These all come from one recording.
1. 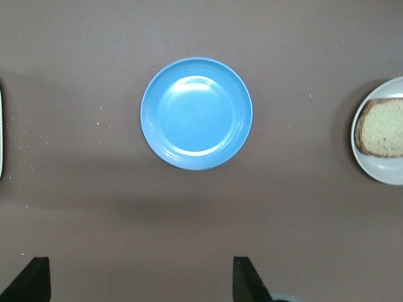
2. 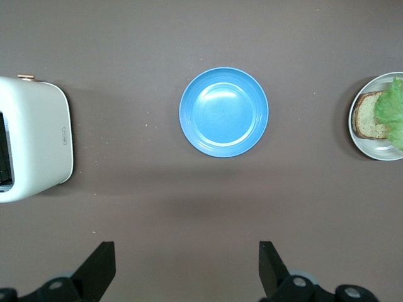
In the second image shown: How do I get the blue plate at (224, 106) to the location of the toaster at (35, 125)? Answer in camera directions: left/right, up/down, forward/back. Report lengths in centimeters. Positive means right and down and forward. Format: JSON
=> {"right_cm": -35.4, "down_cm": 5.6, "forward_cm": -11.8}
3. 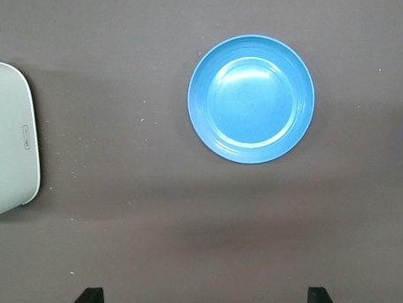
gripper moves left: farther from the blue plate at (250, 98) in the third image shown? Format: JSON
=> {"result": true}
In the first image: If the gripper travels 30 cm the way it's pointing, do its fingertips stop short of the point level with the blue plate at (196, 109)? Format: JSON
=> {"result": true}
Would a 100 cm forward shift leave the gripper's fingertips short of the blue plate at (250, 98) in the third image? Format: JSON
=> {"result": false}
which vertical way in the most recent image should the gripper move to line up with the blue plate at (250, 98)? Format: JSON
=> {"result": "up"}
